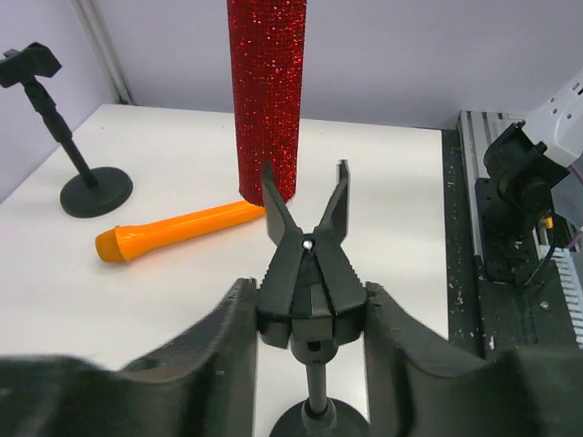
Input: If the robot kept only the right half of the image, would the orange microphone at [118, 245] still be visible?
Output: No.
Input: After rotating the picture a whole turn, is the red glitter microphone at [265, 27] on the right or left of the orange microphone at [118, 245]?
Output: Right.
